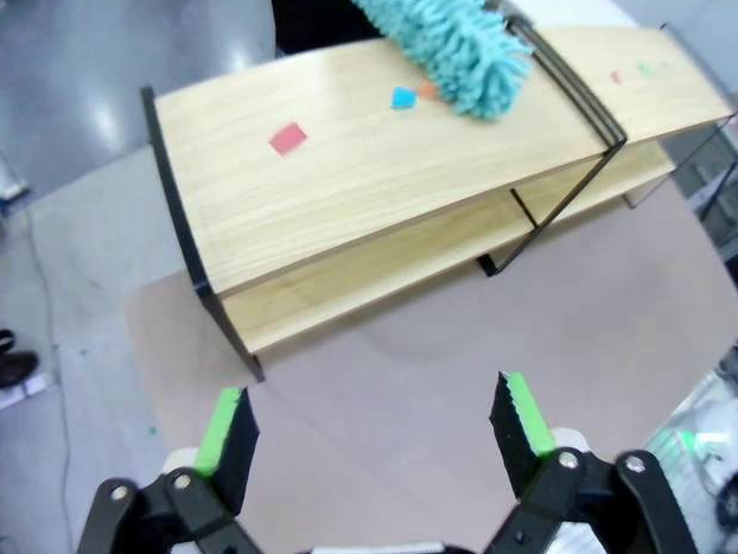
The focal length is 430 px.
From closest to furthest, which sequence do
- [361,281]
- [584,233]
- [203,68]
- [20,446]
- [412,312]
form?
[361,281]
[412,312]
[584,233]
[20,446]
[203,68]

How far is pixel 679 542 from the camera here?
2.31 inches

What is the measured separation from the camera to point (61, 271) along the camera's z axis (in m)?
1.39

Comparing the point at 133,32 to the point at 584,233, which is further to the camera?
the point at 133,32

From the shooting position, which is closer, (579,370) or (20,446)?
(579,370)

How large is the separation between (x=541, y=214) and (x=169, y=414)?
59.3 centimetres

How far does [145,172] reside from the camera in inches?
63.43

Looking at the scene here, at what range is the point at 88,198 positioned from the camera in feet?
5.01

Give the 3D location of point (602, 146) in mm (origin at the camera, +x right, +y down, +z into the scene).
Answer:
(238, -134, 382)

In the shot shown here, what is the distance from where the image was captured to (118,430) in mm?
1209

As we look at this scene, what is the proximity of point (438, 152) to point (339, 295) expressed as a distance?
0.20 metres

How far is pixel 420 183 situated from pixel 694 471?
981 millimetres

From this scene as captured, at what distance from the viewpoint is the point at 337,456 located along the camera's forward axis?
558mm

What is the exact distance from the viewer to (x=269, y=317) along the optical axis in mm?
454

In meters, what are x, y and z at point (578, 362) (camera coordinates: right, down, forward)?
(0.353, 0.143, 0.659)

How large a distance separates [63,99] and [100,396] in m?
1.51

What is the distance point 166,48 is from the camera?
6.021 ft
